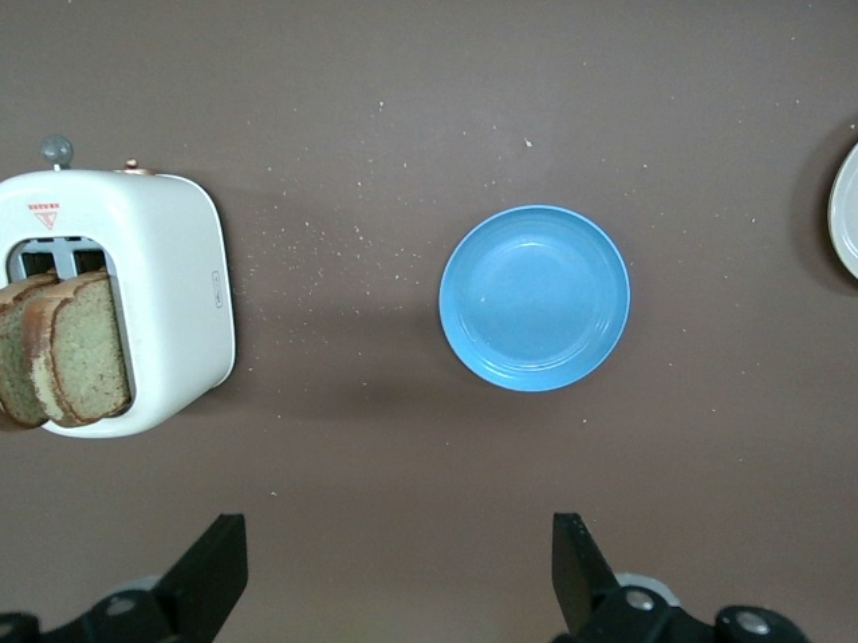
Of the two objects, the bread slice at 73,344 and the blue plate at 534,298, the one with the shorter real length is the bread slice.
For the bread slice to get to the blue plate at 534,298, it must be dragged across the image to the right.
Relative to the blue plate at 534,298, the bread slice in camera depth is closer.
